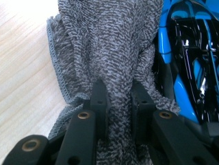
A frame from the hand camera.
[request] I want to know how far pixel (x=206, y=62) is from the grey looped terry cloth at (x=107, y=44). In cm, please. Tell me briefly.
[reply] roughly 7.2 centimetres
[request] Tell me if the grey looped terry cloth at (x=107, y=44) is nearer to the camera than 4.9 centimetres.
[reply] No.
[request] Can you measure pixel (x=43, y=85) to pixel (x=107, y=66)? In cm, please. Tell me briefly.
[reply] Close to 7.4 centimetres.
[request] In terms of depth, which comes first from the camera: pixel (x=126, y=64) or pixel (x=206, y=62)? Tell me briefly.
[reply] Closer: pixel (x=126, y=64)
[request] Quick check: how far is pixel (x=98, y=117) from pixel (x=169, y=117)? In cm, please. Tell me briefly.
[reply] Approximately 3.1 centimetres.
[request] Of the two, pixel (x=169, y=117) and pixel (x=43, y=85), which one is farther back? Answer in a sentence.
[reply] I'd go with pixel (x=43, y=85).
